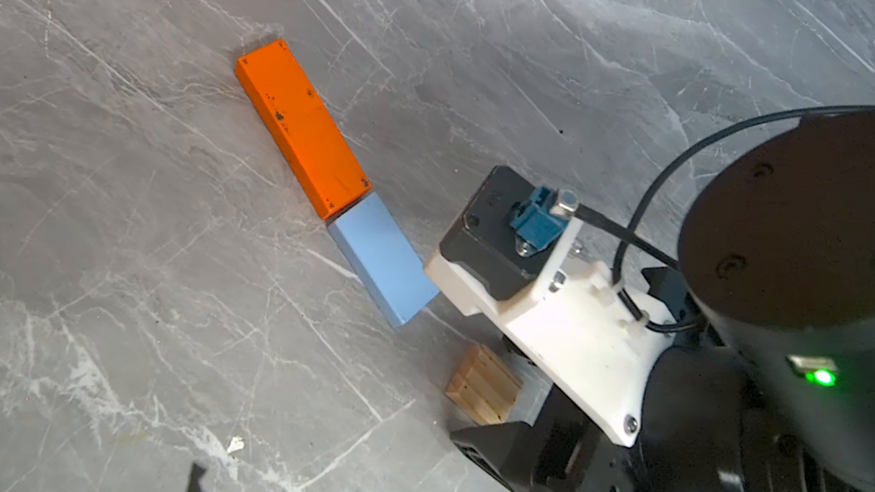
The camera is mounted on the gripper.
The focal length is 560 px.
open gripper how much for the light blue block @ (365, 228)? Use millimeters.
Edge to edge, the light blue block @ (365, 228) spans 31 mm.
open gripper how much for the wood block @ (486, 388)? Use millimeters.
Edge to edge, the wood block @ (486, 388) spans 35 mm.
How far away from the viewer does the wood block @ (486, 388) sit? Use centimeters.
The depth of the wood block @ (486, 388) is 28.8 cm.
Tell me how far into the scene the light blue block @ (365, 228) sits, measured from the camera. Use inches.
The z-distance from the camera to the light blue block @ (365, 228) is 11.3 in.
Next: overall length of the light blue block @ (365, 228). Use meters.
At its longest, the light blue block @ (365, 228) measures roughly 0.060 m.
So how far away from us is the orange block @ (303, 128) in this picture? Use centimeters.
From the viewpoint of this photo, the orange block @ (303, 128) is 28.8 cm away.
